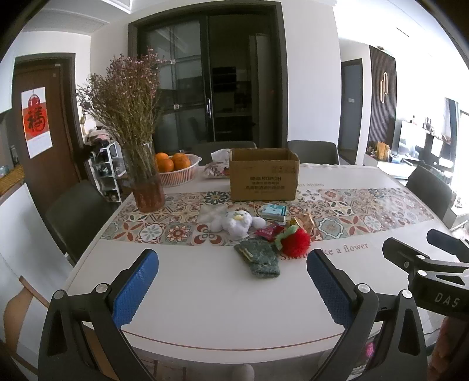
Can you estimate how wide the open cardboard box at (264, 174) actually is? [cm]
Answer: 22.3cm
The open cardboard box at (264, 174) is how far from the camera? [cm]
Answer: I'd say 55.2cm.
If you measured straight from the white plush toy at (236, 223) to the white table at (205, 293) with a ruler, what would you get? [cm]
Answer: Approximately 20.4cm.
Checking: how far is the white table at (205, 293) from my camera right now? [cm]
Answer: About 35.3cm from the camera.
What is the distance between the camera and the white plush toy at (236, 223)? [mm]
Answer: Somewhere near 486mm.
